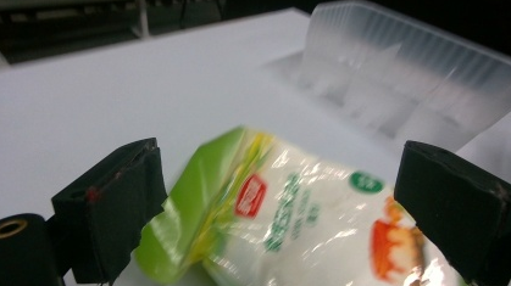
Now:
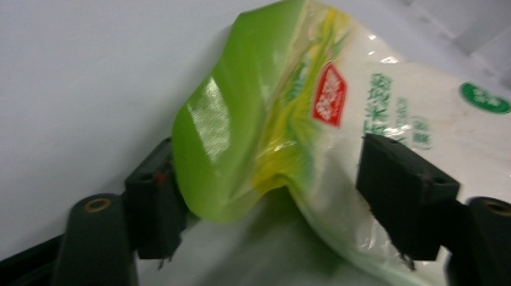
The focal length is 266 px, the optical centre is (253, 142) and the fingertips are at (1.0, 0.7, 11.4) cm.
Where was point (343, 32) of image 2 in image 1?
[267, 148]
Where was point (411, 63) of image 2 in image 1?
[320, 162]
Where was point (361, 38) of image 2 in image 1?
[281, 150]
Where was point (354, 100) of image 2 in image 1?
[270, 196]
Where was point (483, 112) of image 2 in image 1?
[361, 194]
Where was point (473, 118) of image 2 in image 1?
[352, 199]
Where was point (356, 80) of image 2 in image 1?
[275, 181]
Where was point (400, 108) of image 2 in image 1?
[304, 198]
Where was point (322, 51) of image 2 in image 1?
[246, 168]
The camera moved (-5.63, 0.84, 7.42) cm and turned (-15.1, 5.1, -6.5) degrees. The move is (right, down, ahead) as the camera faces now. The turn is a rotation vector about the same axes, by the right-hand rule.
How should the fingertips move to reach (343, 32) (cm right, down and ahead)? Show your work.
Same point in image 1: (267, 148)
Lens distortion: small
Corrected for the turn = (267, 148) rotated by (15.1, -5.1, 6.5) degrees = (247, 77)
Shift in x = 247 - 343 = -96 px
Pixels from centre = 247 - 253 = -6 px
Depth = (focal length · move right - pixels from centre · move ahead) / shift = (266 · (-5.63) - (-6) · 7.42) / (-96) = (-1497.58 - (-44.52)) / (-96) = -1453.06 / (-96) = 15.1 cm
Right of the camera = (x - centre x) · depth / focal length = (343 - 253) · 15.1 / 266 = 5.1 cm
Down from the camera = (y - centre y) · depth / focal length = (32 - 142) · 15.1 / 266 = -6.2 cm
From the fingertips = (right, down, depth) - fingertips = (5.1, -6.2, 15.1) - (1.0, 0.7, 11.4) = (4.1, -6.9, 3.7) cm
Between the fingers? no
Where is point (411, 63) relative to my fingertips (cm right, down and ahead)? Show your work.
Same point in image 1: (320, 162)
Lens distortion: small
Corrected for the turn = (320, 162) rotated by (15.1, -5.1, 6.5) degrees = (297, 98)
Shift in x = 297 - 411 = -114 px
Pixels from centre = 297 - 253 = 44 px
Depth = (focal length · move right - pixels from centre · move ahead) / shift = (266 · (-5.63) - 44 · 7.42) / (-114) = (-1497.58 - 326.48) / (-114) = -1824.06 / (-114) = 16.0 cm
Right of the camera = (x - centre x) · depth / focal length = (411 - 253) · 16.0 / 266 = 9.5 cm
Down from the camera = (y - centre y) · depth / focal length = (63 - 142) · 16.0 / 266 = -4.8 cm
From the fingertips = (right, down, depth) - fingertips = (9.5, -4.8, 16.0) - (1.0, 0.7, 11.4) = (8.5, -5.5, 4.6) cm
Between the fingers? no
